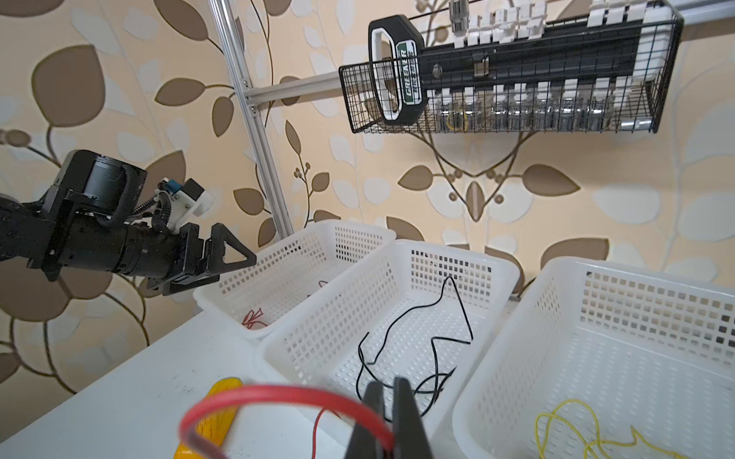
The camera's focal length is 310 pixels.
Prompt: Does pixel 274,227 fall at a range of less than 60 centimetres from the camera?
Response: no

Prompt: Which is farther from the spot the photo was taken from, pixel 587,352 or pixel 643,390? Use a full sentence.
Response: Measured from the camera, the farther of pixel 587,352 and pixel 643,390 is pixel 587,352.

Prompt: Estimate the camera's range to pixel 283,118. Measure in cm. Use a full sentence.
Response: As far as I can tell, pixel 283,118 is 79.6 centimetres from the camera.

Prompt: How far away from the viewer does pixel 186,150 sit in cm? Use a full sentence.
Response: The z-distance from the camera to pixel 186,150 is 74.5 centimetres.

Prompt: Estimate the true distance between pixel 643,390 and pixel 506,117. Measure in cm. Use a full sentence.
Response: The Euclidean distance from pixel 643,390 to pixel 506,117 measures 36.2 centimetres.

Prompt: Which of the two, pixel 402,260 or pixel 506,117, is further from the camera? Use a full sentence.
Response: Of pixel 402,260 and pixel 506,117, the one sitting further away is pixel 402,260.

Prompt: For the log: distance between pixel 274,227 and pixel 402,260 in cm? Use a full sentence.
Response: The distance from pixel 274,227 to pixel 402,260 is 49.7 centimetres.

